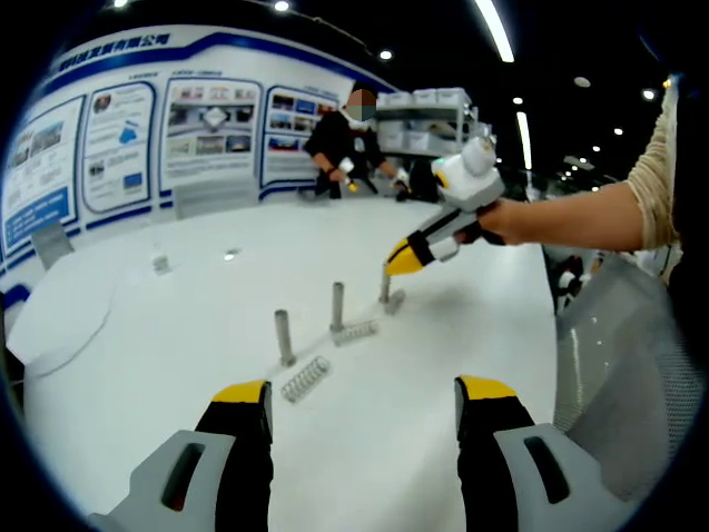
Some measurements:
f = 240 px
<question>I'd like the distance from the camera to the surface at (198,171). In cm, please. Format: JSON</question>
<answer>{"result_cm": 161.1}</answer>
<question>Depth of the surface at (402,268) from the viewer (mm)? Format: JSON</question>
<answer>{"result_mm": 286}</answer>
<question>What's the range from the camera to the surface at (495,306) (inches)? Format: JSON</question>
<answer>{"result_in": 13.2}</answer>
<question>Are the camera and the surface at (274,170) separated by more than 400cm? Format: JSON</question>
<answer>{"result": false}</answer>
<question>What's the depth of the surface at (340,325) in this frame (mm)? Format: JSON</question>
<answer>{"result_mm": 262}</answer>
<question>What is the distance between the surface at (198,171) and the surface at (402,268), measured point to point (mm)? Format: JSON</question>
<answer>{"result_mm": 2106}</answer>
